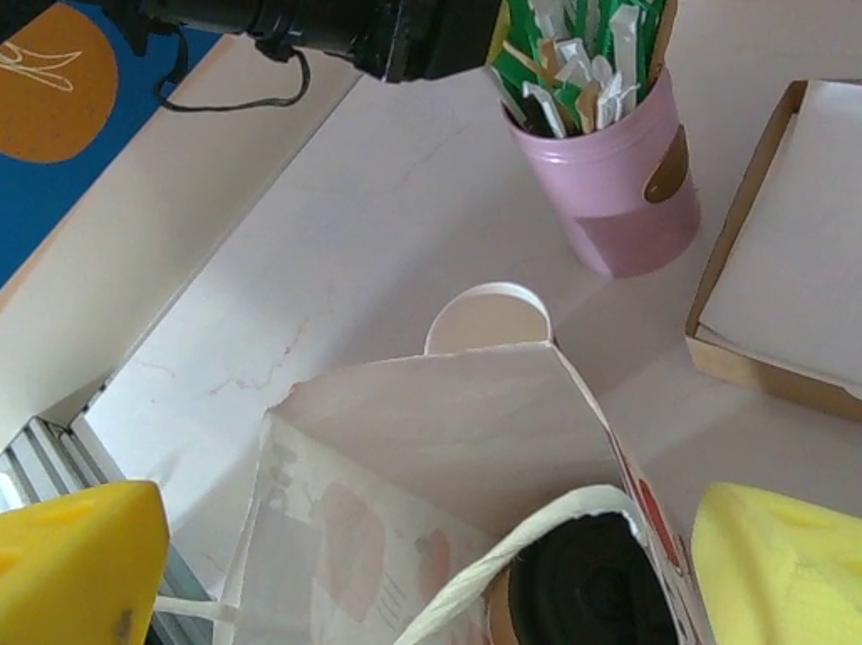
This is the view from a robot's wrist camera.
which is further from the gripper's fingertips, the red-and-white paper bag seen at (391, 464) or the black lid seen at (601, 615)? give the object's name.
The black lid.
The red-and-white paper bag seen at (391, 464) stays put; to reach it, must the open kraft takeout coffee cup seen at (488, 322) move farther from the camera or closer to it?
Closer.
is the open kraft takeout coffee cup seen at (488, 322) sitting to the left of the fingers? Answer yes or no.
No.
Up or down: where is the red-and-white paper bag seen at (391, 464) in the image relative to the open kraft takeout coffee cup seen at (488, 322)?
Down.
